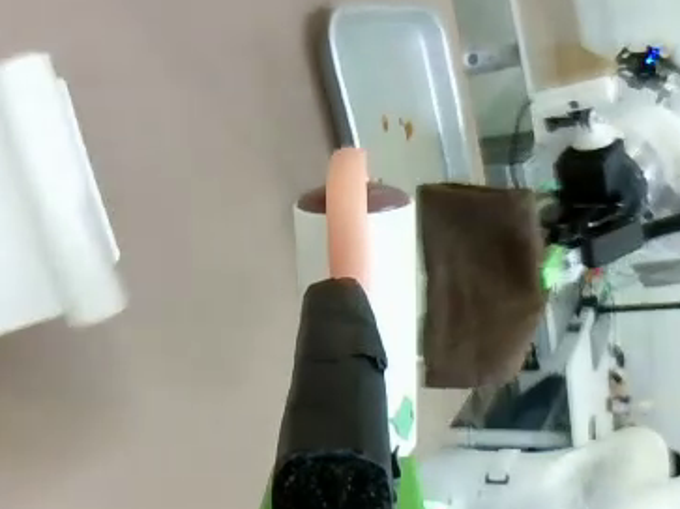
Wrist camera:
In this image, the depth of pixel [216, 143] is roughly four hundred seventy-eight millimetres.
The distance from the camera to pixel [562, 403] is two thousand five hundred fifty-nine millimetres.
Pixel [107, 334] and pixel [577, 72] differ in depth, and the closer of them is pixel [107, 334].
